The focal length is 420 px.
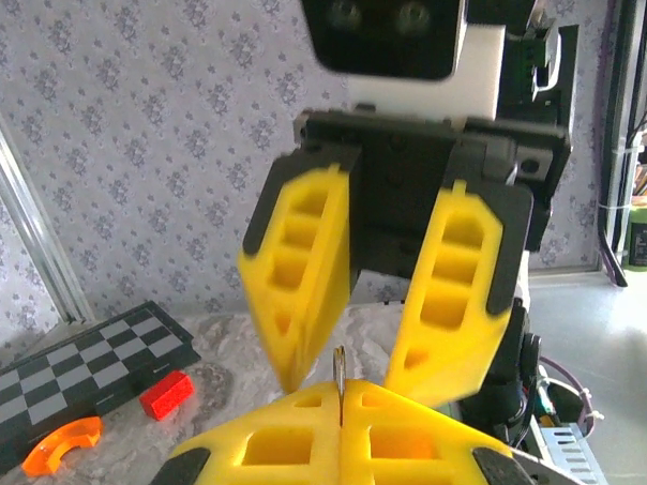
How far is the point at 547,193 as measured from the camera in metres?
0.141

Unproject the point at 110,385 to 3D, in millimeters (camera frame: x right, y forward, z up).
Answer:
(-285, 561, -192)

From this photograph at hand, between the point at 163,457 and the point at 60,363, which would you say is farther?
the point at 60,363

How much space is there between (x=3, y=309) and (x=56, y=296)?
0.110m

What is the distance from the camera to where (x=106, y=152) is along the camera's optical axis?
2.461 feet

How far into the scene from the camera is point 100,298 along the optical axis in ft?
2.905

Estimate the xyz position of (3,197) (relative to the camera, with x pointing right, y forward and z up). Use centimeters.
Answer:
(-58.6, 77.6, 8.2)

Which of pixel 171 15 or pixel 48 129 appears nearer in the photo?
pixel 171 15

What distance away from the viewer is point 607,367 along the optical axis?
499 millimetres

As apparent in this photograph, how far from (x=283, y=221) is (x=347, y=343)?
52.9cm

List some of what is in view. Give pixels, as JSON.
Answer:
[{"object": "keyring", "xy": [339, 379]}]

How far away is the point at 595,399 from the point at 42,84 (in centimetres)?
93.1

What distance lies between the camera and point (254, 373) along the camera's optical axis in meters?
0.600

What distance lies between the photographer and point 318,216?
0.133 m

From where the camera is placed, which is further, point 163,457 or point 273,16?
point 273,16

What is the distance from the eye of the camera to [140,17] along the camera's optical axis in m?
0.651

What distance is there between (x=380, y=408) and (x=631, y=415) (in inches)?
19.84

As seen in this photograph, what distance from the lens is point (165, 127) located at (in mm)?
718
